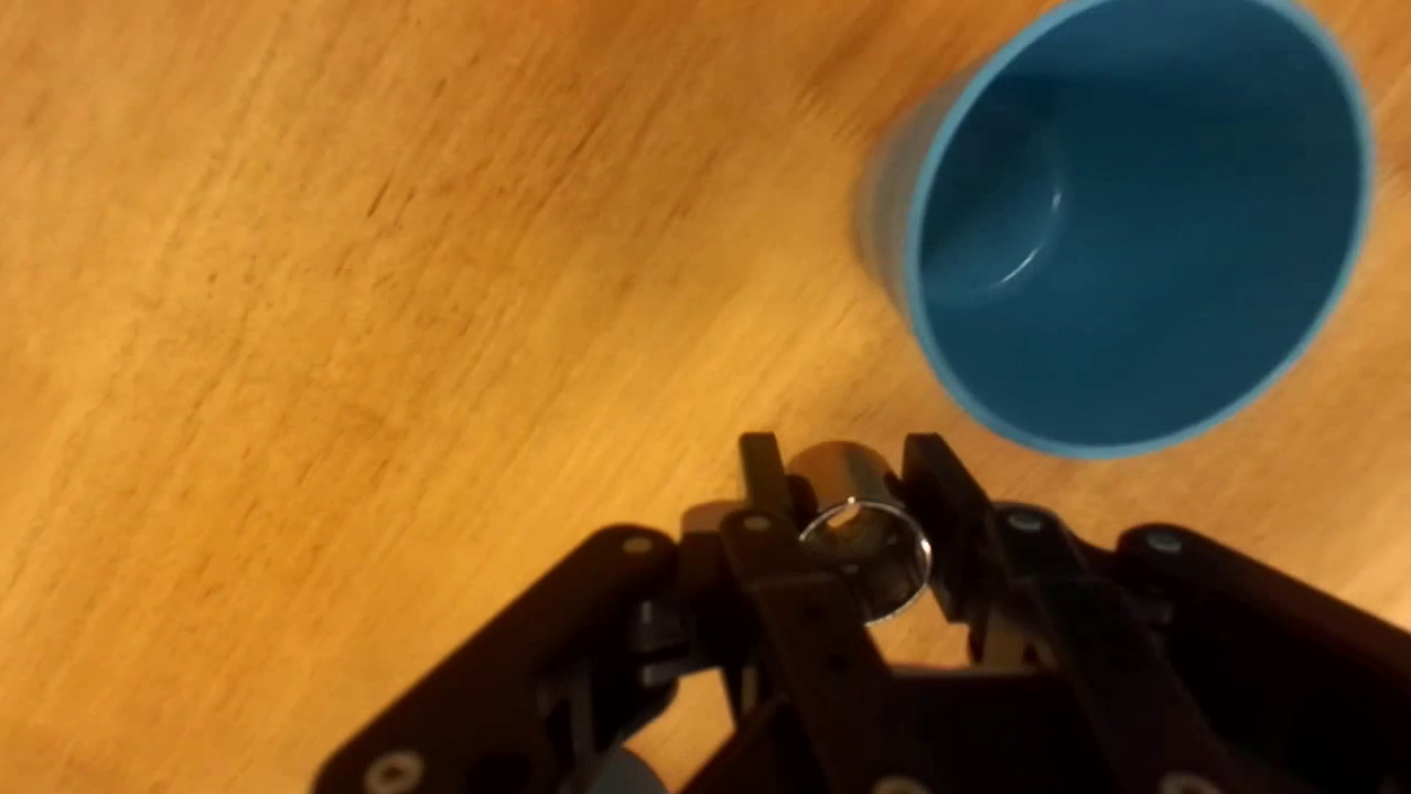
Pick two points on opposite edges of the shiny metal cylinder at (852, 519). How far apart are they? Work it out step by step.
Real size ≈ 3.7 cm
Opposite edges: (814, 445), (900, 610)
Size in the image = sqrt((900 - 814)^2 + (610 - 445)^2) = 186 px
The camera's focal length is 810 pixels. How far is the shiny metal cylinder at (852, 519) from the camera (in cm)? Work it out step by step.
Depth = focal length * real size / size in the image = 810 * 3.7 / 186 = 16.1 cm
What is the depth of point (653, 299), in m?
0.214
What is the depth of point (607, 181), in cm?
20.4
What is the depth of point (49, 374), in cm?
21.2
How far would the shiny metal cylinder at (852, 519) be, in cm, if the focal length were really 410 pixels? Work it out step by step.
Depth = focal length * real size / size in the image = 410 * 3.7 / 186 = 8.2 cm
